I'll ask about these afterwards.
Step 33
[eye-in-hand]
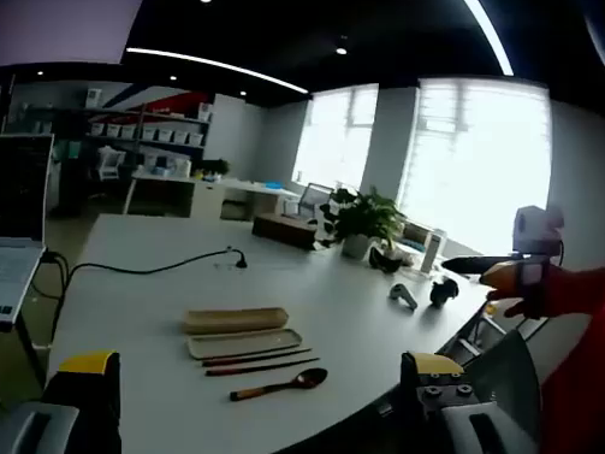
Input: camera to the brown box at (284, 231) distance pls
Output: From the lens, the brown box at (284, 231) is about 130 cm away.
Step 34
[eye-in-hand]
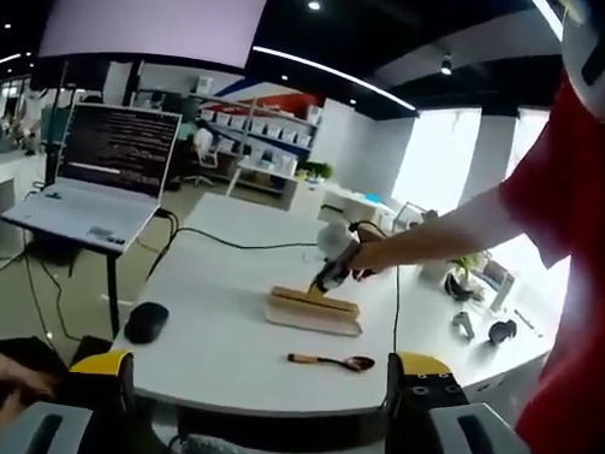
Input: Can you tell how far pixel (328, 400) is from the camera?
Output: Pixel (328, 400) is at a depth of 36 cm.
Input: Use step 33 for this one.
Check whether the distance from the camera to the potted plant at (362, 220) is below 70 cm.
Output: nope
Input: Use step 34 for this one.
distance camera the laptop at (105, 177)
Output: The laptop at (105, 177) sits 52 cm from the camera.
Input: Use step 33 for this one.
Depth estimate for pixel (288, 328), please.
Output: Measured from the camera, pixel (288, 328) is 58 cm away.
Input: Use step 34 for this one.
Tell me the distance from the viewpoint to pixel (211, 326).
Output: Pixel (211, 326) appears at a camera distance of 44 cm.
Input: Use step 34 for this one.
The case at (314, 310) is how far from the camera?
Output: The depth of the case at (314, 310) is 60 cm.
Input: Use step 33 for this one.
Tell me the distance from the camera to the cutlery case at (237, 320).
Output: The range from the camera to the cutlery case at (237, 320) is 52 cm.
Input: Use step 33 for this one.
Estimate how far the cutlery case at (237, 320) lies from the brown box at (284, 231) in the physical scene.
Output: Measured in 3D, the distance from the brown box at (284, 231) to the cutlery case at (237, 320) is 80 cm.
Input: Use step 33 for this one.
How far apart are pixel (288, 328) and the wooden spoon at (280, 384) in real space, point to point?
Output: The estimated distance from the wooden spoon at (280, 384) to pixel (288, 328) is 20 cm.
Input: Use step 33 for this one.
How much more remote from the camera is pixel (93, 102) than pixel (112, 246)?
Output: The range offset of pixel (93, 102) beyond pixel (112, 246) is 308 cm.
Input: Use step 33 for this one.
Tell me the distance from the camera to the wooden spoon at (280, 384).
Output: The distance from the camera to the wooden spoon at (280, 384) comes out to 38 cm.
